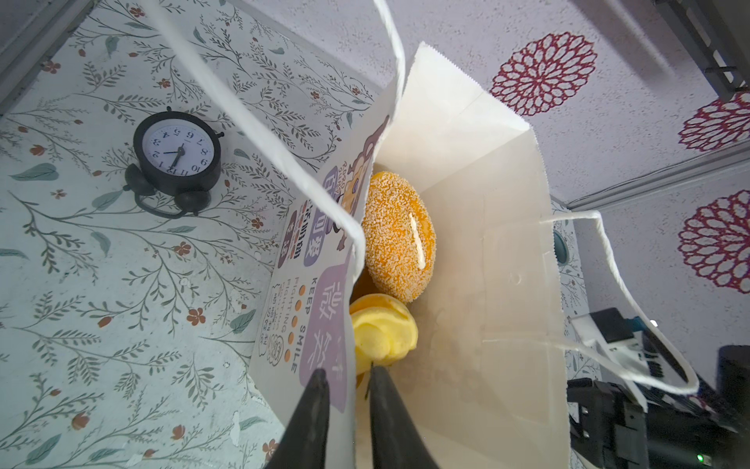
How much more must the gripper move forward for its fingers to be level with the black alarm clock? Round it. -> Around 0.27 meters to go.
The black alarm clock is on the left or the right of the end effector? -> For the black alarm clock, it's left.
